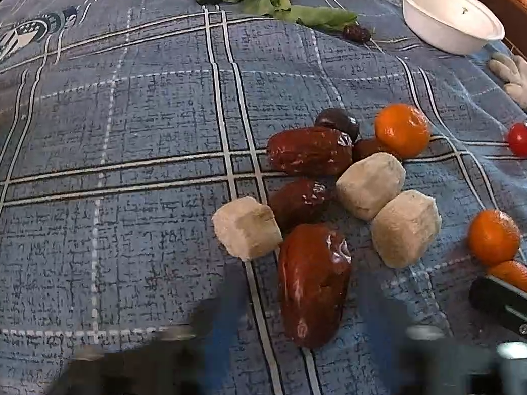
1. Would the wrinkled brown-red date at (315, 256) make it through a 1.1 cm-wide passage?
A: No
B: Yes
A: No
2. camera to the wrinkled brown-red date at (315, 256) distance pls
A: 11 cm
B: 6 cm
A: 11 cm
